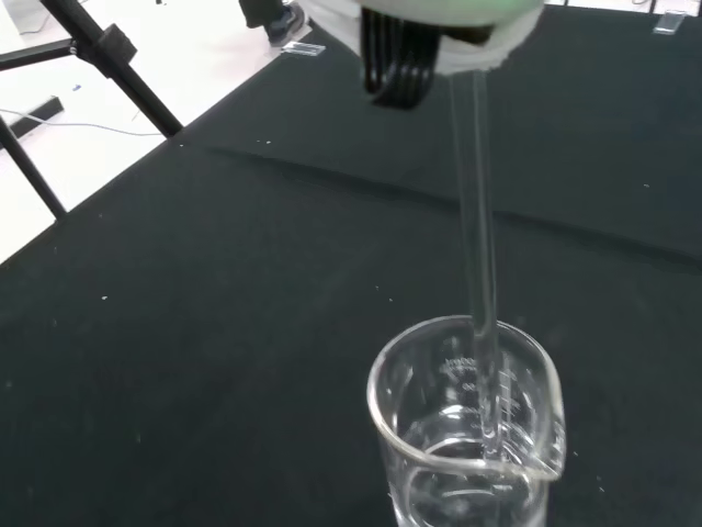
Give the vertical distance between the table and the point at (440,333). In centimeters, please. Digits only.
9.0
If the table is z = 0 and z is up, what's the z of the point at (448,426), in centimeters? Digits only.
3.6
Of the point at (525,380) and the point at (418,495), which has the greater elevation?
point at (525,380)
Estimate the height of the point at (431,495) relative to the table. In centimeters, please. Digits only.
6.0
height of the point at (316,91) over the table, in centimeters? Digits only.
0.0
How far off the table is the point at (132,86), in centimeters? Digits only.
3.7
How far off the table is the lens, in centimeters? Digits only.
29.3
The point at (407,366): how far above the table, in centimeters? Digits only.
8.3
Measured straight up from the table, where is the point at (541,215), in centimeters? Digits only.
0.0
